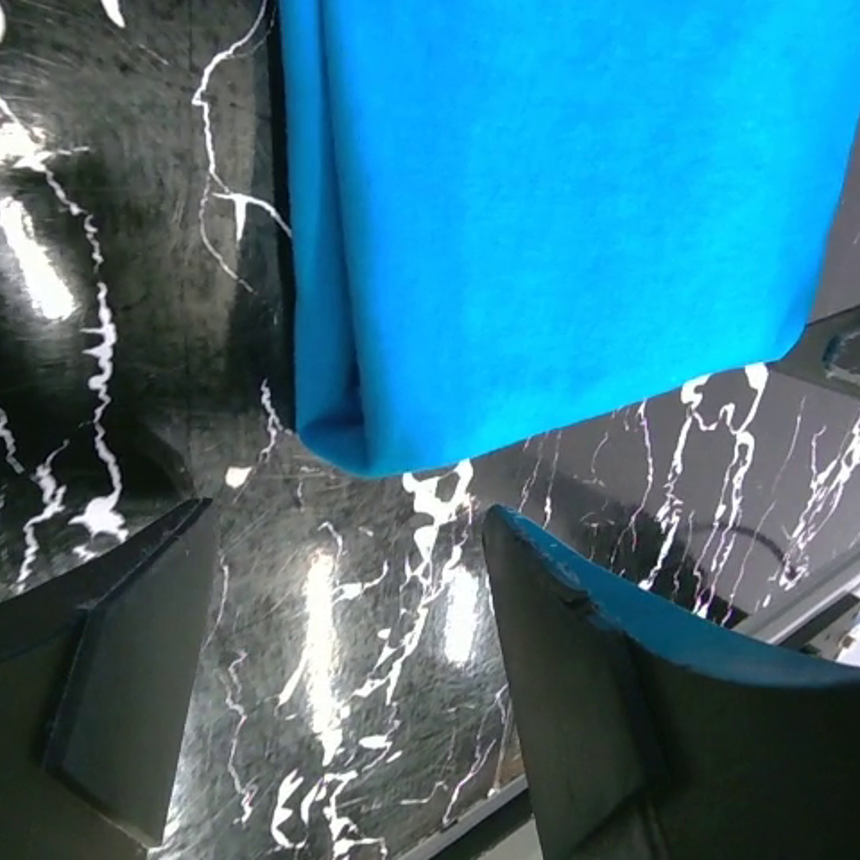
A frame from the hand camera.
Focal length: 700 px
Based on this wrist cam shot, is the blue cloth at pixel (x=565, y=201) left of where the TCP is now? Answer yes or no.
no
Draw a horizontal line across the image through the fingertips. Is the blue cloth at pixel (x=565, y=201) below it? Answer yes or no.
no
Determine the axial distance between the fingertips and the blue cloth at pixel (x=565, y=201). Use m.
~0.060 metres
